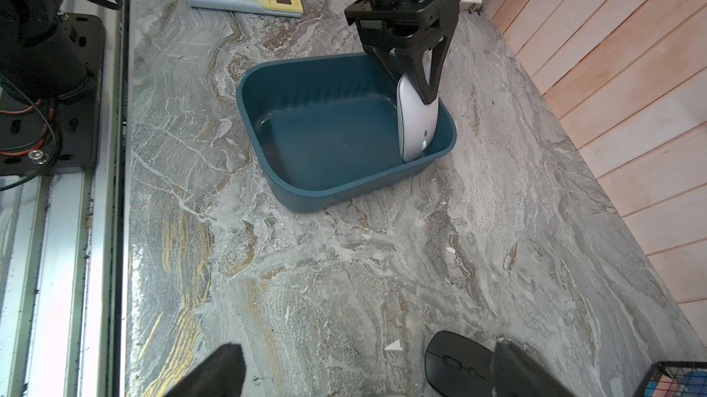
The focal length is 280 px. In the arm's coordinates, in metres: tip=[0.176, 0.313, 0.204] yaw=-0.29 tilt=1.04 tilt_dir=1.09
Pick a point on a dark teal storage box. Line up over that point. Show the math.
Dark teal storage box: pixel (315, 106)
Spot straight below the gripper: (307, 370)
Offset right in the image ≈ -0.026 m, after correcting for the viewing angle (in raw pixels, the point is right of the landing spot)
Offset up in the image ≈ 0.289 m
Image right, in the arm's axes = (cos(yaw), sin(yaw)) = (cos(-0.29), sin(-0.29)) = (0.958, -0.286)
Image up, in the arm's axes = (-sin(yaw), cos(yaw)) = (0.286, 0.958)
Move = offset right · image right + offset up · image up = -0.026 · (0.958, -0.286) + 0.289 · (0.286, 0.958) = (0.058, 0.284) m
Goal = tip + move = (0.176, 0.313) + (0.058, 0.284) = (0.234, 0.597) m
Length of the move = √(0.058² + 0.284²) = 0.290 m
Already lined up (within 0.02 m)? 0.290 ≥ 0.02, so no
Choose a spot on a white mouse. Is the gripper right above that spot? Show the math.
White mouse: pixel (416, 114)
Spot straight below the gripper: (307, 370)
Offset right in the image ≈ 0.079 m
Offset up in the image ≈ 0.226 m
Image right, in the arm's axes = (cos(yaw), sin(yaw)) = (cos(-0.29), sin(-0.29)) = (0.958, -0.286)
Image up, in the arm's axes = (-sin(yaw), cos(yaw)) = (0.286, 0.958)
Move = offset right · image right + offset up · image up = 0.079 · (0.958, -0.286) + 0.226 · (0.286, 0.958) = (0.140, 0.194) m
Goal = tip + move = (0.176, 0.313) + (0.140, 0.194) = (0.316, 0.507) m
Length of the move = √(0.140² + 0.194²) = 0.239 m
Lined up (within 0.02 m)? 0.239 ≥ 0.02, so no
